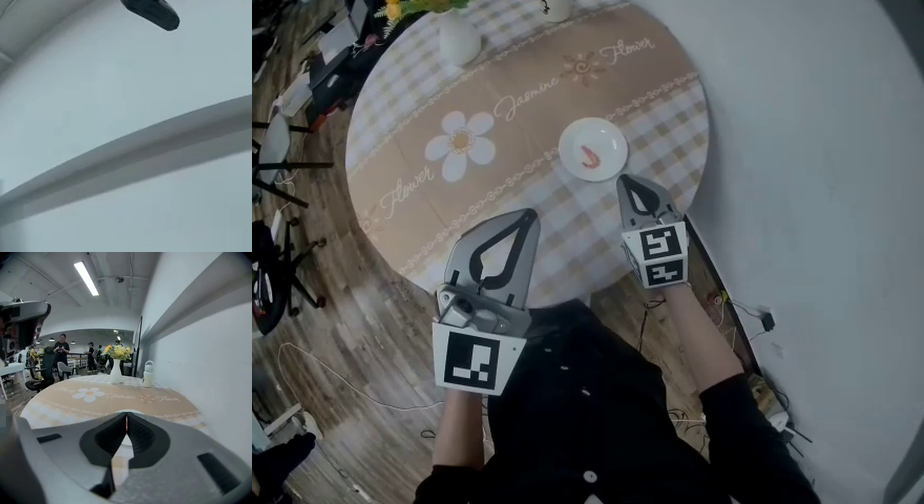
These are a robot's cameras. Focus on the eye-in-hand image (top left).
pixel column 197, row 62–pixel column 23, row 146 distance (cm):
106.4
pixel column 85, row 163 camera depth (cm):
86.7
proximity winner pixel column 25, row 206 vs pixel column 210, row 47:
pixel column 210, row 47
camera depth of pixel column 144, row 154 (cm):
80.6
pixel column 197, row 62 depth value (cm):
74.1
